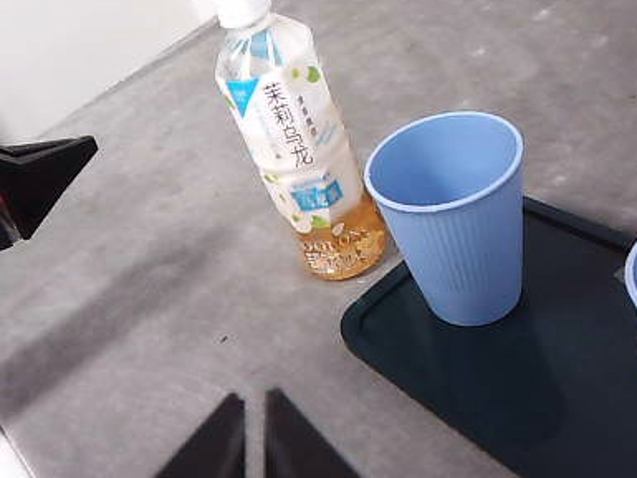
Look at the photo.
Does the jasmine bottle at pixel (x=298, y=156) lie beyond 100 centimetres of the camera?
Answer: no
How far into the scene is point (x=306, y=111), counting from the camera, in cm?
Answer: 41.6 centimetres
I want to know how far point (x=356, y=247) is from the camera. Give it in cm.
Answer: 49.7 centimetres
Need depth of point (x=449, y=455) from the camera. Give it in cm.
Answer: 39.7 centimetres
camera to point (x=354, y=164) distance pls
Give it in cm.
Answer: 46.6 centimetres
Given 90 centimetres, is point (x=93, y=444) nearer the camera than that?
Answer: yes
